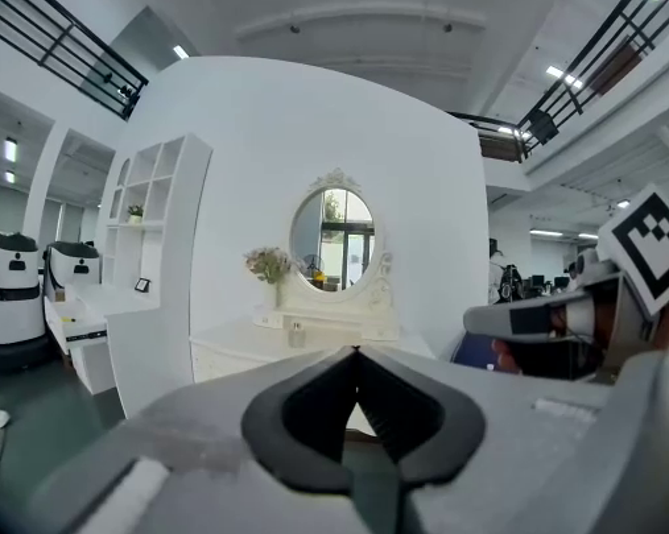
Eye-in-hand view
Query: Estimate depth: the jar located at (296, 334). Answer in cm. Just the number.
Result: 75.9
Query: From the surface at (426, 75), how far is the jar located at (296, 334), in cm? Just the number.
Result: 493.7
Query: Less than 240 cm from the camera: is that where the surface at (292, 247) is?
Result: Yes.
